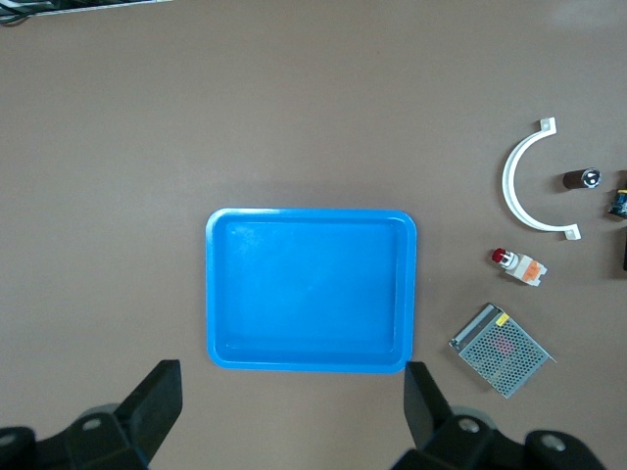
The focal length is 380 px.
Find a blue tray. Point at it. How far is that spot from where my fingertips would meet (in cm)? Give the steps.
Where the fingertips would meet: at (292, 382), depth ~ 16.4 cm
Blue tray: at (310, 286), depth ~ 63.2 cm
Ahead = object depth - fingertip depth = 63.2 - 16.4 = 46.8 cm
Right of the fingertips ~ 0.0 cm
Down from the fingertips ~ 1.6 cm
Distance = sqrt(ahead**2 + right**2 + down**2) = sqrt(46.8**2 + 0.0**2 + 1.6**2) = 46.8 cm
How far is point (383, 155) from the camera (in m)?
0.617
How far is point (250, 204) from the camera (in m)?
0.627
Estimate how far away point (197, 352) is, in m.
0.648
